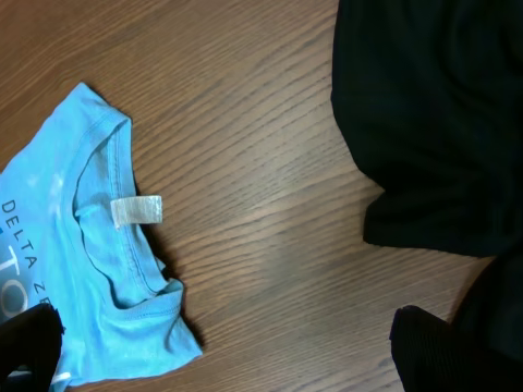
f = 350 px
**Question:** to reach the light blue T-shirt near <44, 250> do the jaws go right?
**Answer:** no

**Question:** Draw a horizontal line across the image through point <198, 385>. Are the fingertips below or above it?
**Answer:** above

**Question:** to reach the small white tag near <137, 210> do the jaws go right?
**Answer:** no

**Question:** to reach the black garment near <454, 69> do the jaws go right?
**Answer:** yes

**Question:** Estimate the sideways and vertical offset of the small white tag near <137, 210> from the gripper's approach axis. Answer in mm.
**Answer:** left by 85 mm, down by 83 mm

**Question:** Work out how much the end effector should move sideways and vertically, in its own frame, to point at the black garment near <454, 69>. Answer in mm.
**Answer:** right by 170 mm, up by 48 mm

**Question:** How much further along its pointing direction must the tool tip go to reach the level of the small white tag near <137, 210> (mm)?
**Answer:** approx. 228 mm

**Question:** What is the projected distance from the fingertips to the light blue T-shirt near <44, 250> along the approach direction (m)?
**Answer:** approx. 0.220 m

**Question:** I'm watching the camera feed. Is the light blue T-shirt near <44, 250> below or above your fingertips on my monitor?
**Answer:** above

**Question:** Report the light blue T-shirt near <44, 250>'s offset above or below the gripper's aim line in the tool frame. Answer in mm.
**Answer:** down by 124 mm

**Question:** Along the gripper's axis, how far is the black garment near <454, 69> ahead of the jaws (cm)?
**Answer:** approx. 20.6 cm

